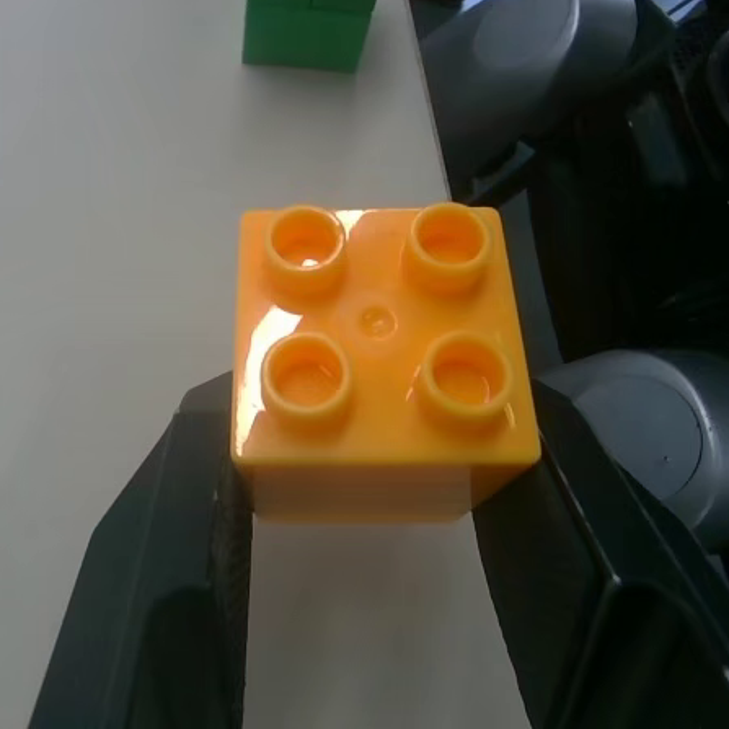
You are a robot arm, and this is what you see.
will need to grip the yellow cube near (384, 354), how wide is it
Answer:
about 34 mm
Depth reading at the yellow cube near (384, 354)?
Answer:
about 74 mm
